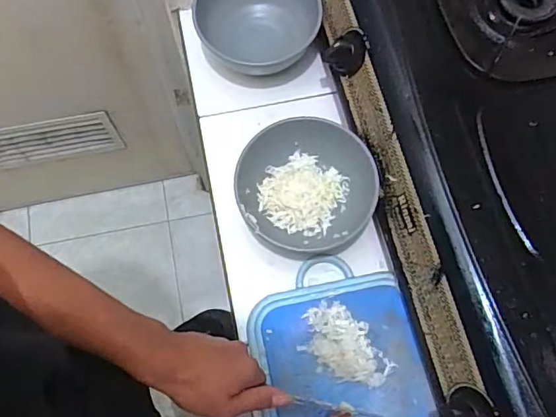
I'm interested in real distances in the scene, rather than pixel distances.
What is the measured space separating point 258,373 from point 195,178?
100.4 cm

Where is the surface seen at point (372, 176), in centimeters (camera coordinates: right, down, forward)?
(11.0, -3.7, 59.1)

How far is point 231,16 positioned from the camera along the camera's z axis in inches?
27.45

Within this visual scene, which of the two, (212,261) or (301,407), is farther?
(212,261)

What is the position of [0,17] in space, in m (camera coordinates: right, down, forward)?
(-0.439, -0.303, 0.802)

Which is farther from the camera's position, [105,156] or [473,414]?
[105,156]

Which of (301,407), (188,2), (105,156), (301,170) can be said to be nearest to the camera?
(301,407)

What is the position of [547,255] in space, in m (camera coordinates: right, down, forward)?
(0.266, 0.046, 0.499)

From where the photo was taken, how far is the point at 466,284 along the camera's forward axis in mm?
491

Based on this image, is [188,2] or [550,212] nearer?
[550,212]

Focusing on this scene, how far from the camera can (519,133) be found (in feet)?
1.74

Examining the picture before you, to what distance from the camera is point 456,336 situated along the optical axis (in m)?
0.50

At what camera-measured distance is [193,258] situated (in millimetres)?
1411

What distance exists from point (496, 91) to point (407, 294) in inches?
9.43

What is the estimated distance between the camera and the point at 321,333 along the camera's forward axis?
0.56 meters

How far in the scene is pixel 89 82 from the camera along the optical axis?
970 millimetres

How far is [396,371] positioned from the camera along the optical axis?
1.806 ft

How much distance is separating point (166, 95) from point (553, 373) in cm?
82.6

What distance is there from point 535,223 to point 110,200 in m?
1.16

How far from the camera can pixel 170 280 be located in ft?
4.59

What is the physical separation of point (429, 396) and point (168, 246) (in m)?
0.99

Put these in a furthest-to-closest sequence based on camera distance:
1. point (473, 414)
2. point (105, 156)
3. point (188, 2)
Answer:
point (105, 156), point (188, 2), point (473, 414)

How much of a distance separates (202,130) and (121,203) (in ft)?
2.64
